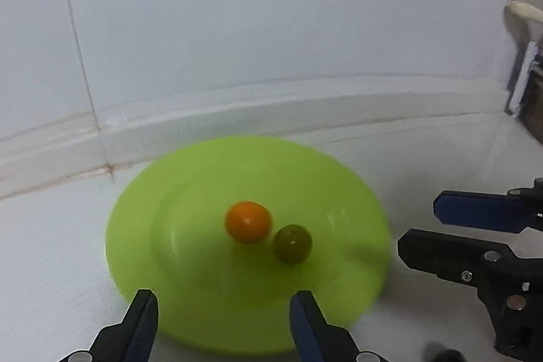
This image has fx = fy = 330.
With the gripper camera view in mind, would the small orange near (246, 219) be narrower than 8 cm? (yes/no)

Yes

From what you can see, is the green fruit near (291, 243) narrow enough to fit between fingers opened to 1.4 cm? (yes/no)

No

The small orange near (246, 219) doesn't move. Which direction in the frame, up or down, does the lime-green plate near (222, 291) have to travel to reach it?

Up

